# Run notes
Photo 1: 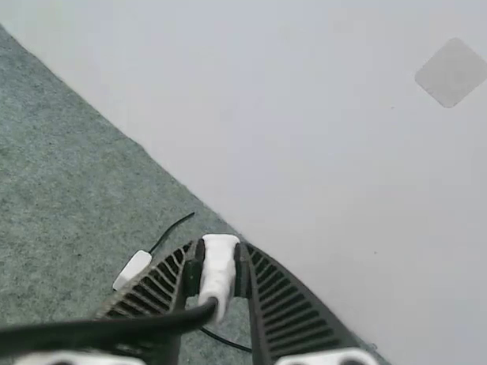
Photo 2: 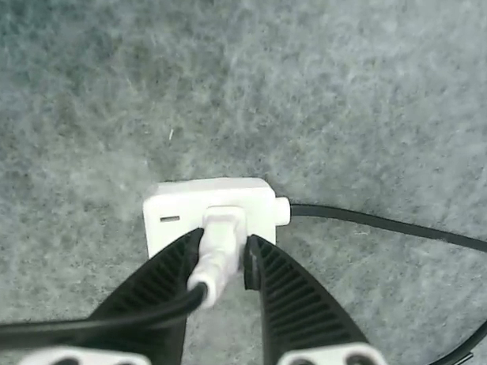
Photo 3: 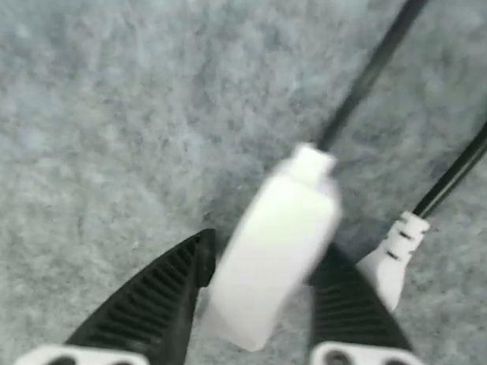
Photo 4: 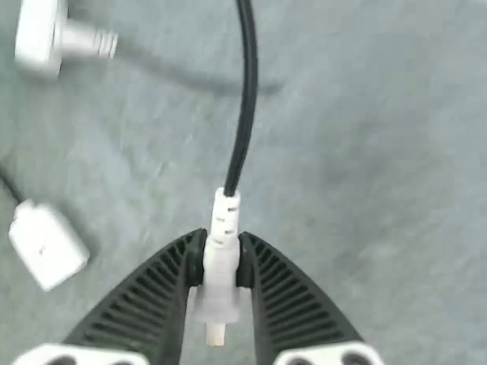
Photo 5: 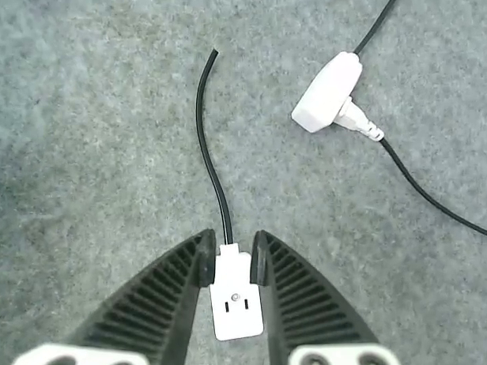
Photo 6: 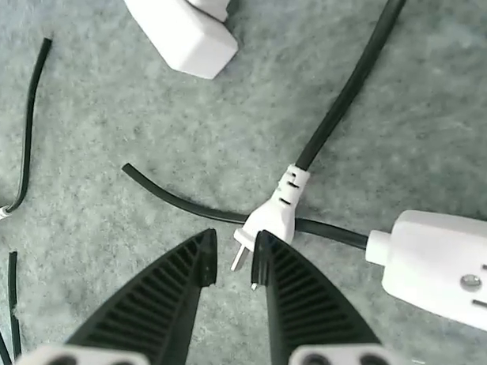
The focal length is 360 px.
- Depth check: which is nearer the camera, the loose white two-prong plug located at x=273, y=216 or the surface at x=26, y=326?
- The loose white two-prong plug located at x=273, y=216.
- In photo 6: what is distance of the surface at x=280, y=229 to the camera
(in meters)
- 0.144m.
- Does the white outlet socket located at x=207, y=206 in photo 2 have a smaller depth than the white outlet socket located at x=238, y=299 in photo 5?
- Yes.
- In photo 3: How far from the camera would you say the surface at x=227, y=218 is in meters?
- 0.115m.
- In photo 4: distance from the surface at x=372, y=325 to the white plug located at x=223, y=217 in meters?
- 0.250m.
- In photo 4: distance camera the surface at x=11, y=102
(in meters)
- 0.257m.
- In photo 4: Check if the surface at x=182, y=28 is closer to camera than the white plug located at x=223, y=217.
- No.
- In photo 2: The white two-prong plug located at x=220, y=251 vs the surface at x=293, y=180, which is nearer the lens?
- The white two-prong plug located at x=220, y=251.
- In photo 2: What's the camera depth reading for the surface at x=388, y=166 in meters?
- 0.150m.
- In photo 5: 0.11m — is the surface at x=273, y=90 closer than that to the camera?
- No.
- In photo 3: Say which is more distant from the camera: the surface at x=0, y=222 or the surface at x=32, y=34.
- The surface at x=0, y=222.
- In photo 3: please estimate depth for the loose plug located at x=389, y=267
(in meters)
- 0.108m.
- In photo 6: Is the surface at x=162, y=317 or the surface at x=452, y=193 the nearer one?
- The surface at x=162, y=317.
